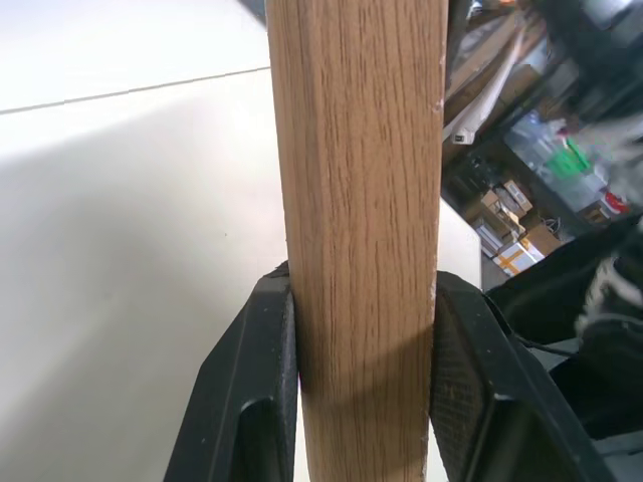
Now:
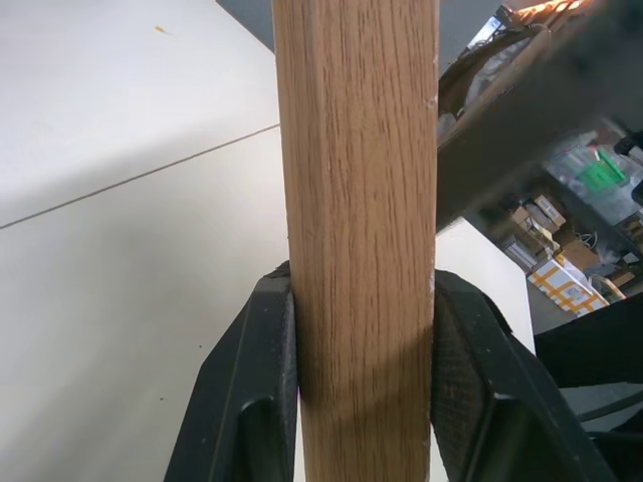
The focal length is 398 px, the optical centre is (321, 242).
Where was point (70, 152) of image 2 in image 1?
[20, 64]
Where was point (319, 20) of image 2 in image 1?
moved
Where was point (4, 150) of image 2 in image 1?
out of view
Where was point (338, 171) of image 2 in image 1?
moved
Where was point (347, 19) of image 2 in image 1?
moved
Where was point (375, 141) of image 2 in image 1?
moved
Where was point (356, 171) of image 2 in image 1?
moved
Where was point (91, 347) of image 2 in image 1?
[35, 243]
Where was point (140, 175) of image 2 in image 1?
[94, 97]
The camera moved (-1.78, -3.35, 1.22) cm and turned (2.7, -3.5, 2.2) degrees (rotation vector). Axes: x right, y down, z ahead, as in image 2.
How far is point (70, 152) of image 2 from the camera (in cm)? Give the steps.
Same point in image 1: (20, 64)
Lens distortion: small
With the camera's turn undone = (20, 64) rotated by (-2.7, 3.5, -2.2) degrees = (56, 103)
Parallax in y = 103 − 152 = -49 px
Pixels from centre = 103 − 242 = -139 px
Depth = (focal length × move down − pixels from centre × move ahead) / parallax = (398 × (-3.35) − (-139) × 1.22) / (-49) = (-1333.3 − (-169.58)) / (-49) = -1163.72 / (-49) = 23.7 cm
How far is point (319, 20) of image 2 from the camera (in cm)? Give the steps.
Same point in image 1: it moved, so can't triangulate
Depth ≈ 7.1 cm
